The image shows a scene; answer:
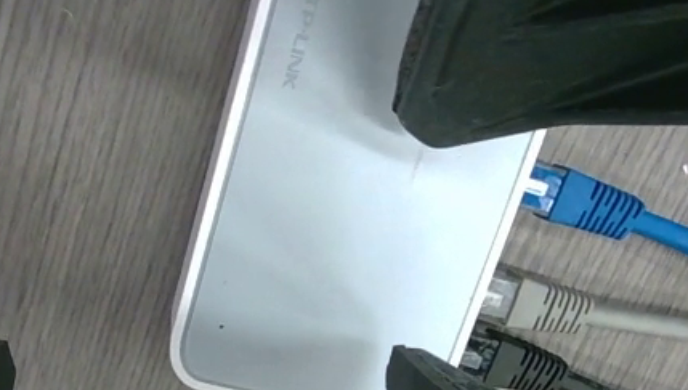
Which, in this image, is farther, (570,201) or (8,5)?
(570,201)

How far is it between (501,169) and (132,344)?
101 mm

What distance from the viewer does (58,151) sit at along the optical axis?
0.536 ft

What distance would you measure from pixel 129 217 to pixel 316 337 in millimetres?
56

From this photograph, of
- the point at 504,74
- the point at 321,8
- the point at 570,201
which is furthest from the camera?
the point at 570,201

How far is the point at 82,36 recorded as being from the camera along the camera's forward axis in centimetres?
16.1

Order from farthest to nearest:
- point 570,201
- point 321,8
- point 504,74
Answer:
point 570,201, point 321,8, point 504,74

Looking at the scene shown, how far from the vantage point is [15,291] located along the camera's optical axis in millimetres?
166

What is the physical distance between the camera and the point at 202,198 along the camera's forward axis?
159 millimetres

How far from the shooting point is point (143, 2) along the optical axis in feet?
0.534

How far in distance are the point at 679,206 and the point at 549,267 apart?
37 millimetres

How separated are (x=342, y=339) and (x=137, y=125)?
7.2 centimetres

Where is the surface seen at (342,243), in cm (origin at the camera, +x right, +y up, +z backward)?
(-0.1, -1.1, -16.0)

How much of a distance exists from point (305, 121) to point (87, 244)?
0.213 ft

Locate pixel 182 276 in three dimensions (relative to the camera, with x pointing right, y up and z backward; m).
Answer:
(-0.039, -0.019, -0.162)

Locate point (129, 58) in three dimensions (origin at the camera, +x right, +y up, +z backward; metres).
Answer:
(-0.052, 0.033, -0.164)

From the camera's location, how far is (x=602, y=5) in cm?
10.4

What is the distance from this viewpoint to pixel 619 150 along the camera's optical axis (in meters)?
0.197

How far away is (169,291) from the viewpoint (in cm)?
17.6

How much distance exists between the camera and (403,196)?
0.529 feet

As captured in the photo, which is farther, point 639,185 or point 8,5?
point 639,185

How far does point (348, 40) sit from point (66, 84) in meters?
0.068
